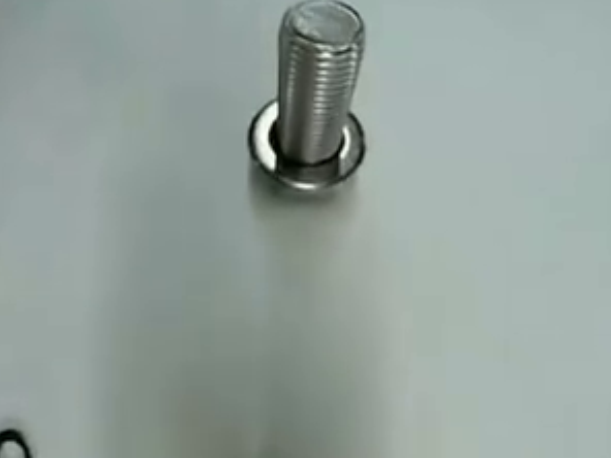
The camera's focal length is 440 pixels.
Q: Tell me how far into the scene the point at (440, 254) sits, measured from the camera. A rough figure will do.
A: Approx. 143 mm.
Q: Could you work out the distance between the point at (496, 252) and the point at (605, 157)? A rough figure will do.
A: Approx. 90 mm.
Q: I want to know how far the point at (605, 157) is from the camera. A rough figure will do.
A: Approx. 170 mm.
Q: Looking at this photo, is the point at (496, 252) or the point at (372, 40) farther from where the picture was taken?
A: The point at (372, 40).
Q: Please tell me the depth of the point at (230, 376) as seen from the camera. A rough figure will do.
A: Approx. 124 mm.
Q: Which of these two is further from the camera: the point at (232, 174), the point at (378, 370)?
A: The point at (232, 174).
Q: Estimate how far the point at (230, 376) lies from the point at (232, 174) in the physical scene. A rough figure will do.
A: Approx. 67 mm.
